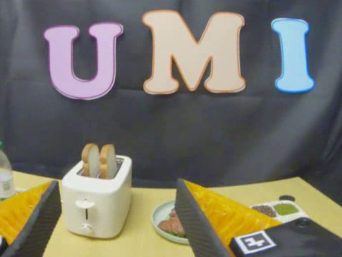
**How far is point 86,212 from me, looking through this camera? Measure in cm. Round it. Just the number.**
46

**What's the camera's distance to point 281,200? Measure in cm. Round it. Just the number.**
64

**Okay, the white toaster at 95,205 versus the compartment tray at 280,210: which one's closer to the camera?**
white toaster

